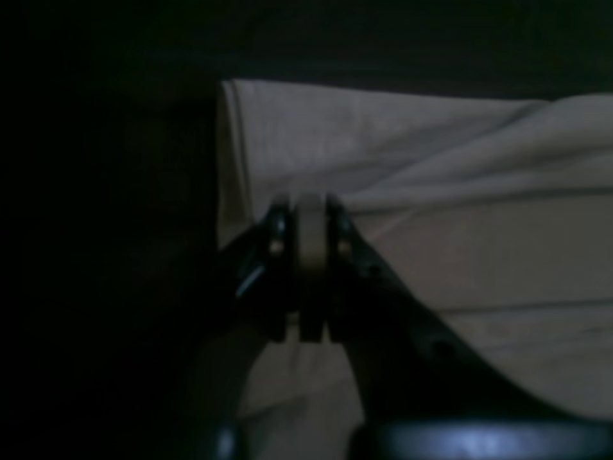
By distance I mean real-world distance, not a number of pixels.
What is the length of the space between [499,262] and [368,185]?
0.304ft

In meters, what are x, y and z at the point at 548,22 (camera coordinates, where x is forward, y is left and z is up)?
(0.203, -0.141, 0.121)

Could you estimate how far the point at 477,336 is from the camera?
20.1cm

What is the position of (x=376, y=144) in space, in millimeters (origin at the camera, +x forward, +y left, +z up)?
(181, -36, 44)

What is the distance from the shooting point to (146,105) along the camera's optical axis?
15.9 centimetres

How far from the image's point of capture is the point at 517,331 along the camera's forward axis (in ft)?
0.68

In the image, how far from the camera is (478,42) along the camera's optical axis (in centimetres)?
19.2

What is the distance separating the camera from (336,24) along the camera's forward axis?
0.17m

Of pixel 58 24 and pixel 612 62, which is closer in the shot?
pixel 58 24

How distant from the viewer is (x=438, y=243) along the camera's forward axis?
0.19 meters

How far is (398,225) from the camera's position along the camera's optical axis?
186 mm

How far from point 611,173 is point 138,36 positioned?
0.27 metres

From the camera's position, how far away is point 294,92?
172 millimetres

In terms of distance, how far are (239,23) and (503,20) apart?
0.15 m

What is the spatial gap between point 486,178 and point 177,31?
0.18m
